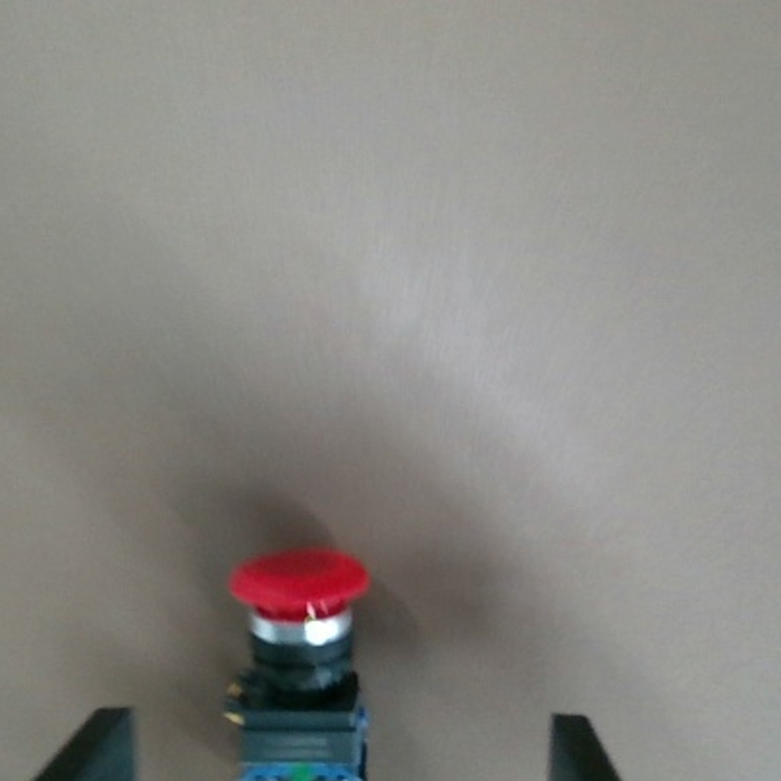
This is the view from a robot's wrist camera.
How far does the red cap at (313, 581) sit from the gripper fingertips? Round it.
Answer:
5 cm from the fingertips.
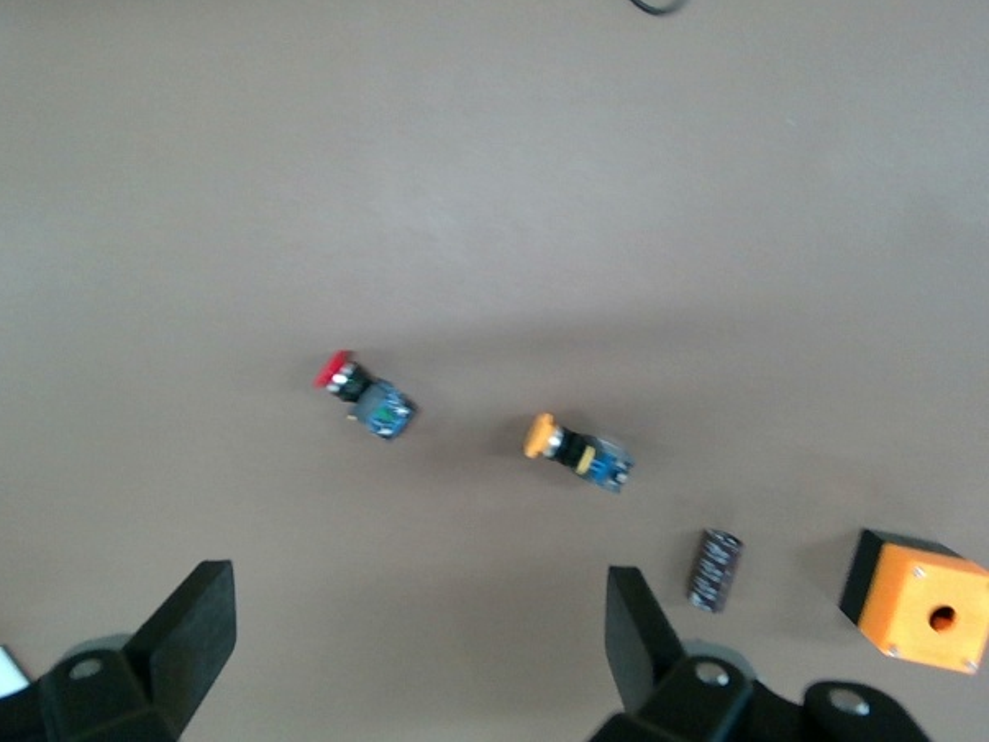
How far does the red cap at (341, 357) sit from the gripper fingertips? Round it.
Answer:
36 cm from the fingertips.
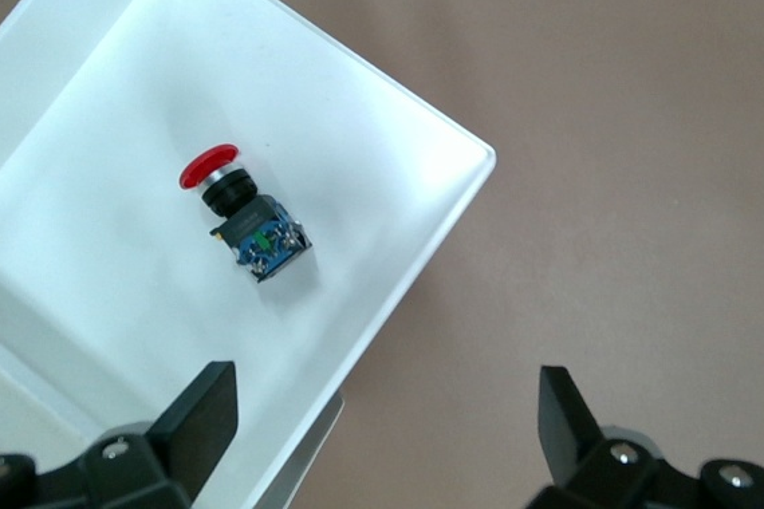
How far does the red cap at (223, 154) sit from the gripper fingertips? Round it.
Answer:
20 cm from the fingertips.
